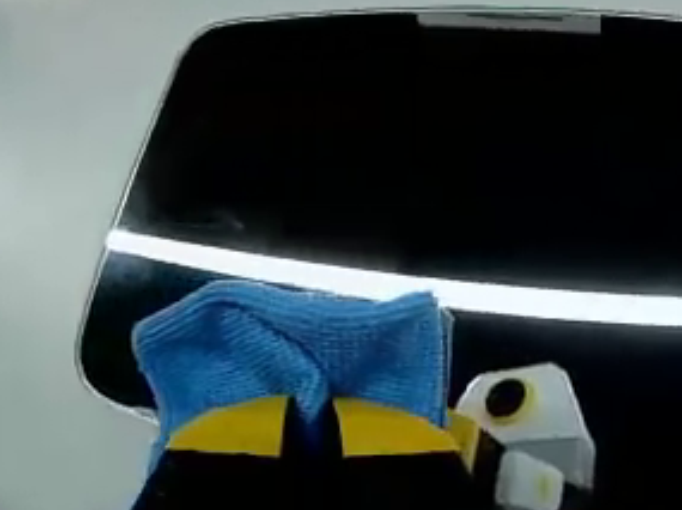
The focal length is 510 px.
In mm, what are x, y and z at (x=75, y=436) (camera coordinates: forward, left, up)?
(166, 98, -74)

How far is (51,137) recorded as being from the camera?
0.730ft

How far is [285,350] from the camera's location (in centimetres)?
11.4

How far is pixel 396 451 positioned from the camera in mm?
91

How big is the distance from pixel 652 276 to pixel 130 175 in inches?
7.40

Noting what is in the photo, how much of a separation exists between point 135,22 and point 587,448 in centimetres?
27.0

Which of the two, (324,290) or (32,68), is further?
(32,68)

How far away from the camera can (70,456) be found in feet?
0.539

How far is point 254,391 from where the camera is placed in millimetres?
119

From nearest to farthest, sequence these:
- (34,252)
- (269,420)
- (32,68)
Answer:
(269,420), (34,252), (32,68)

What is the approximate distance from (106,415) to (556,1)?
222mm

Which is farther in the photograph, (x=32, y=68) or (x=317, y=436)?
(x=32, y=68)

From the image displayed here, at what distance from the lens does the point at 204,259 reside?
0.164m

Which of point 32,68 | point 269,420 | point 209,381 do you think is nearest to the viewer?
point 269,420

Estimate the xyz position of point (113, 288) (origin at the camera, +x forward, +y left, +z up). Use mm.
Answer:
(174, 83, -14)

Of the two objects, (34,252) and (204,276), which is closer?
(204,276)

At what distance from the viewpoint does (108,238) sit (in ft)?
0.600

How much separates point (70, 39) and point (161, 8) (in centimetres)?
7.2

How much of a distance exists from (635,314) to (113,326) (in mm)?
167

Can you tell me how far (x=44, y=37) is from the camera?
10.30 inches

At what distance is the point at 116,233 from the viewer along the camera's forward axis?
18.2cm

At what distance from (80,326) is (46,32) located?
8.44 inches

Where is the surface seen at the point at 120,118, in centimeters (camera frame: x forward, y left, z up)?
(20.8, 10.0, 6.1)
